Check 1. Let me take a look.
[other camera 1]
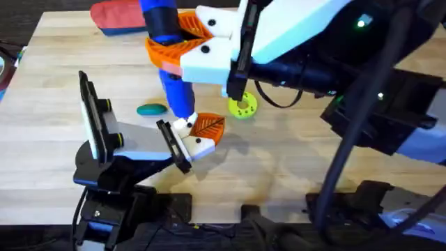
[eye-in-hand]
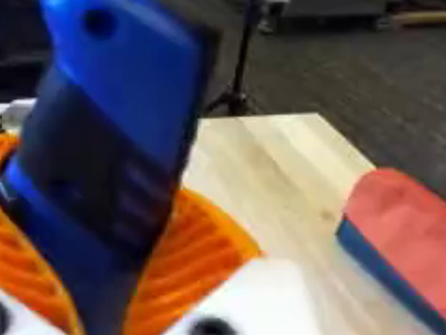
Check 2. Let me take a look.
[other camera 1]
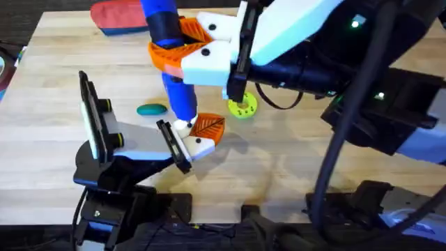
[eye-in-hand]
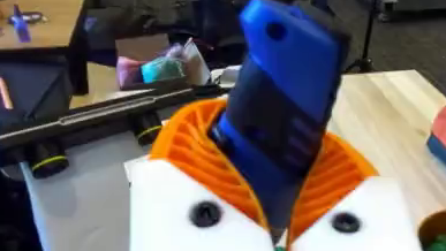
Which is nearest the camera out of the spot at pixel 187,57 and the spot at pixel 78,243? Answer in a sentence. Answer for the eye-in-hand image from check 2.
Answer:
The nearer one is the spot at pixel 78,243.
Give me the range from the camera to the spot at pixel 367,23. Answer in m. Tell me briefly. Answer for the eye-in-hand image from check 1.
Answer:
4.61 meters or so.
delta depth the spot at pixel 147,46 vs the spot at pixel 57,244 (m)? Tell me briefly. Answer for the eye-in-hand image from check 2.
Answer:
Roughly 0.93 meters.
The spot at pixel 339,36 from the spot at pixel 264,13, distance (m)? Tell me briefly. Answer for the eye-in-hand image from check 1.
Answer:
About 0.47 meters apart.
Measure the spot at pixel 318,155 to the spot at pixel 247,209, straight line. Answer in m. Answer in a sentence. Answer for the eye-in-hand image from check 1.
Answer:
I'd say 0.19 meters.
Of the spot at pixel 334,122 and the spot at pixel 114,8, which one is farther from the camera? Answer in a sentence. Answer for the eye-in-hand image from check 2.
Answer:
The spot at pixel 114,8 is further away.
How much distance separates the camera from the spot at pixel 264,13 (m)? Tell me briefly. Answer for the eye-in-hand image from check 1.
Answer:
Close to 4.24 meters.
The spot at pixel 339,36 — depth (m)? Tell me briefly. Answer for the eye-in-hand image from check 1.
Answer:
Close to 4.32 meters.
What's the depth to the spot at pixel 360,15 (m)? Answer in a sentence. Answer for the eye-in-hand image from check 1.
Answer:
It's 4.47 meters away.
